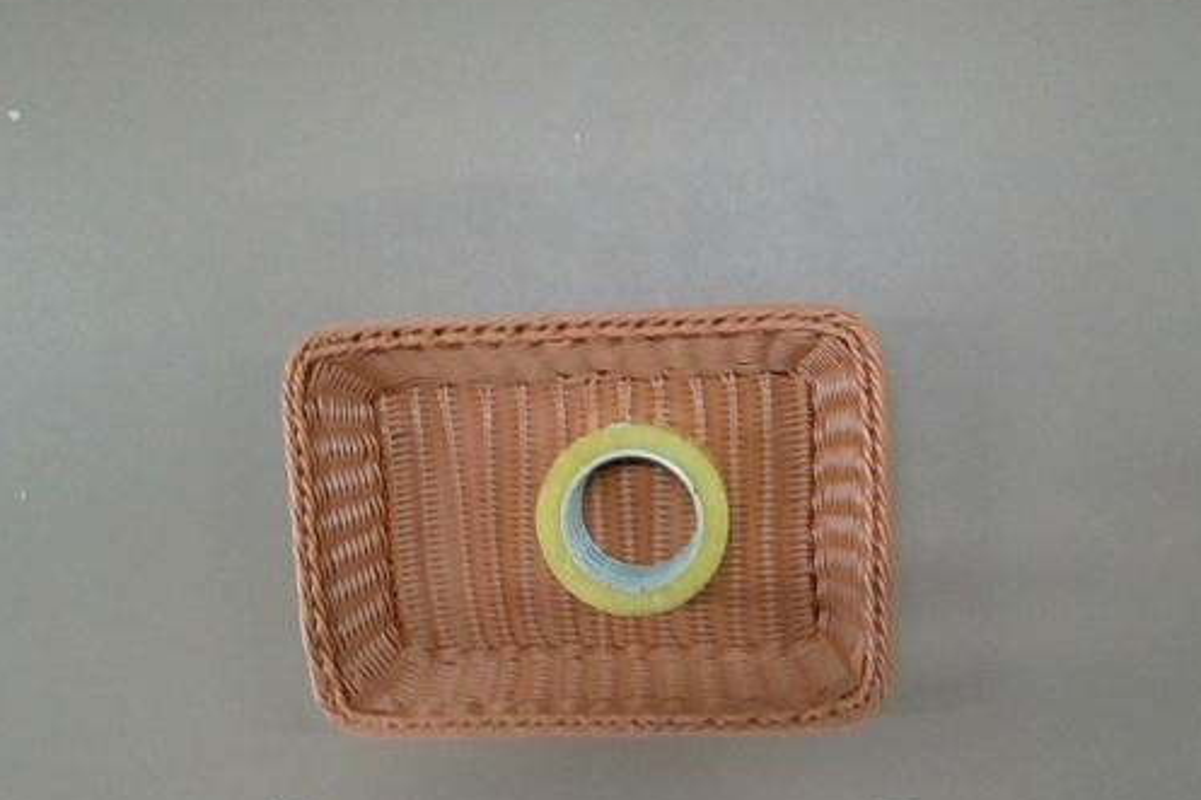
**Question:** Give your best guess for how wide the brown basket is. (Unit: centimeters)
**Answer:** About 23.9 cm.

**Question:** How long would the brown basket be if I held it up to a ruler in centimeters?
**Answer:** Best guess, 33.9 cm.

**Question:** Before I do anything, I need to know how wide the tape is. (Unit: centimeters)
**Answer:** Close to 11.5 cm.

